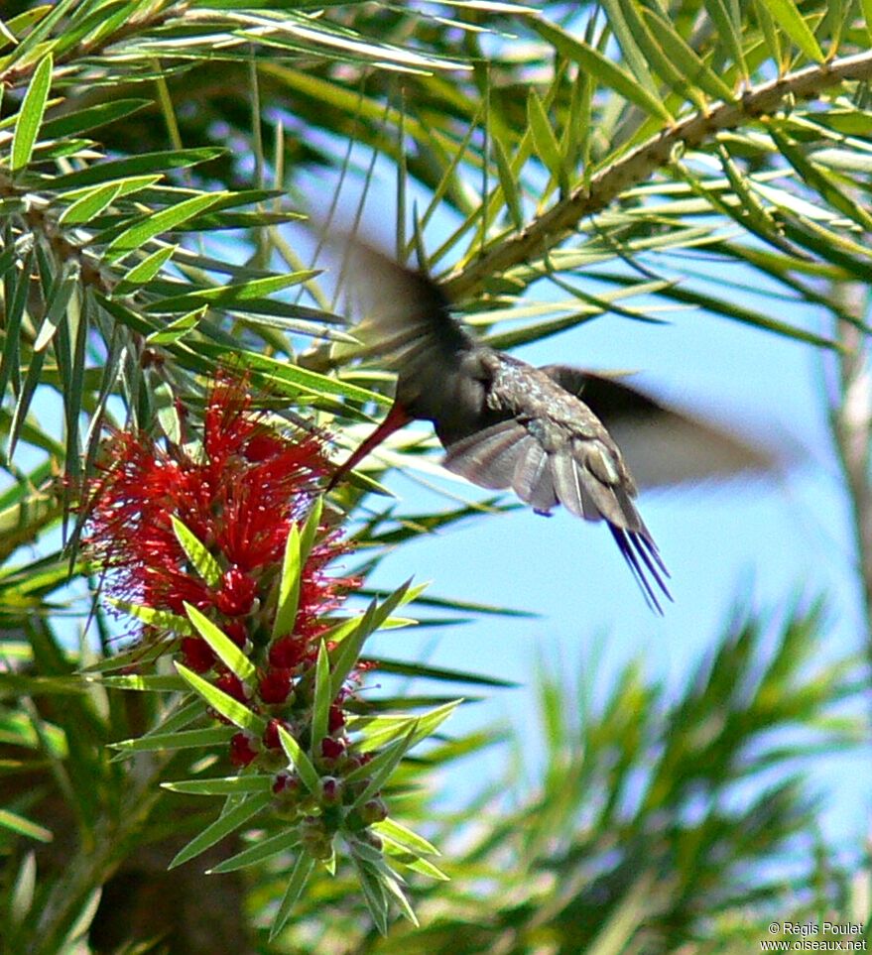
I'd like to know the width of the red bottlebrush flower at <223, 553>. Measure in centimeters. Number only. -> 4
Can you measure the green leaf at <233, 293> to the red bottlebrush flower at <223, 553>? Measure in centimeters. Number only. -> 5
